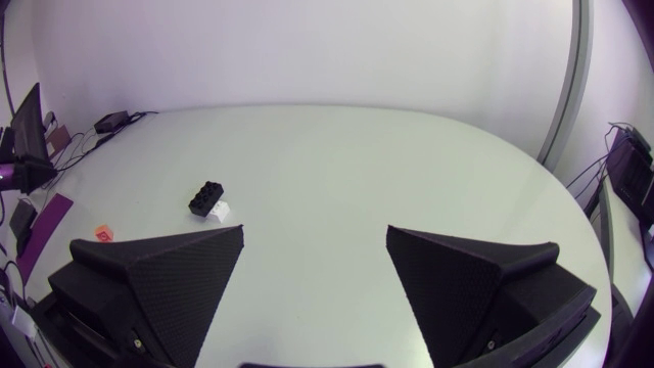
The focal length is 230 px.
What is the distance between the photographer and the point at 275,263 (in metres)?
0.298

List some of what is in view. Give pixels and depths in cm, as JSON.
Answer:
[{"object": "black brick", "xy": [206, 194], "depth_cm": 35.7}]

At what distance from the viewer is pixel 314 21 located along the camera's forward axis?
55.6 centimetres

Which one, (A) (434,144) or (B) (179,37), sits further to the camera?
(B) (179,37)

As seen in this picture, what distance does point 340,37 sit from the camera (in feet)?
1.885

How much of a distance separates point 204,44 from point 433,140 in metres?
0.765

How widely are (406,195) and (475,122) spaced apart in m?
0.499

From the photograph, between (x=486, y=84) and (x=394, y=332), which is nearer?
(x=394, y=332)

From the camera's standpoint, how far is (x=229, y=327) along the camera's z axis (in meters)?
0.221

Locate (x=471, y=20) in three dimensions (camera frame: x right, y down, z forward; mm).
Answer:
(435, -429, 448)

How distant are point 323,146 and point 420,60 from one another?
38.9cm

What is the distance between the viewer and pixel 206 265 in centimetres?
7.4

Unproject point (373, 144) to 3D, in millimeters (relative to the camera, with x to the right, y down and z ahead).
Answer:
(126, -63, 521)

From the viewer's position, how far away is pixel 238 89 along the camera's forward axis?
2.389 feet

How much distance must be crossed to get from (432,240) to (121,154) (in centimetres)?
87.6

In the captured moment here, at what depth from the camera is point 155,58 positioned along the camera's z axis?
0.676 m

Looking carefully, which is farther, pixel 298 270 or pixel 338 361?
pixel 298 270

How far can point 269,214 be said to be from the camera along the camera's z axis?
1.217 feet
